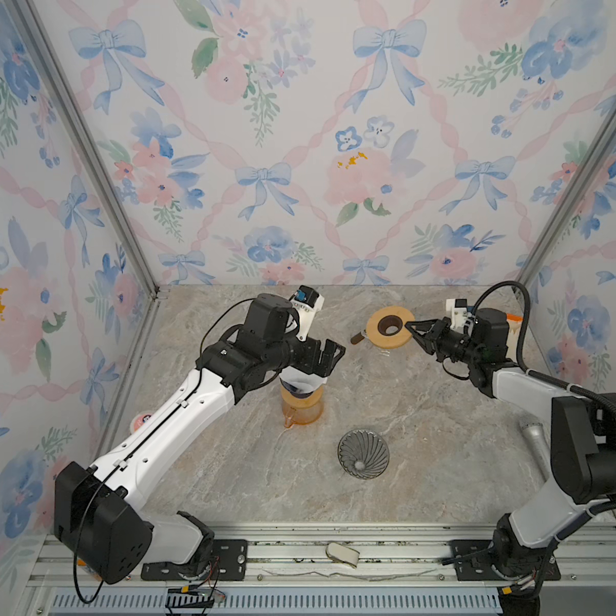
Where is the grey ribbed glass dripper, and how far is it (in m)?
(363, 453), 0.858 m
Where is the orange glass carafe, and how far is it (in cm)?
(299, 407), 87.0 cm
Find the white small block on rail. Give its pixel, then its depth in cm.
(340, 553), 74.1 cm
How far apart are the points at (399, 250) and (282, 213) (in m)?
0.368
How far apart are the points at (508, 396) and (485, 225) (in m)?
0.607
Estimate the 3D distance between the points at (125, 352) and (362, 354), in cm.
69.3
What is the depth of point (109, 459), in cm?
43.0
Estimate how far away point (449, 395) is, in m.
0.992
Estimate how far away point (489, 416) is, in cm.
95.8
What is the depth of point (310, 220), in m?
1.081
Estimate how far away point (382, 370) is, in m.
1.047
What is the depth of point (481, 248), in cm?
116.1
